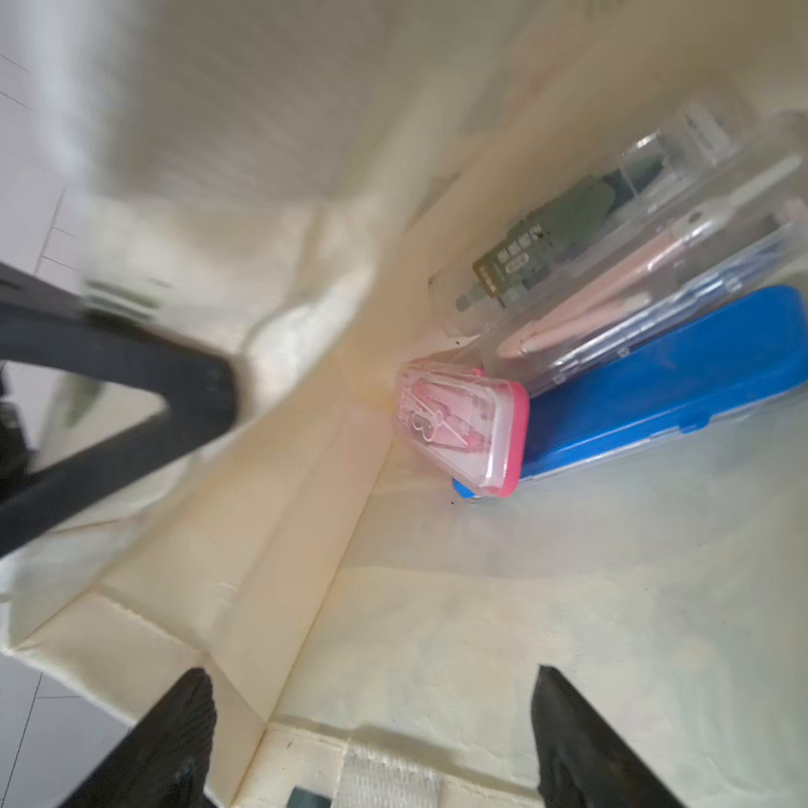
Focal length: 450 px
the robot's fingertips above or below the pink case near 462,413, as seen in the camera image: Below.
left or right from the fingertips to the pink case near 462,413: Right.
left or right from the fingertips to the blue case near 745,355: Right.
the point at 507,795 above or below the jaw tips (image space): Below.
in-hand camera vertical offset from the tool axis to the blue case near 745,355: 3.7 cm up.
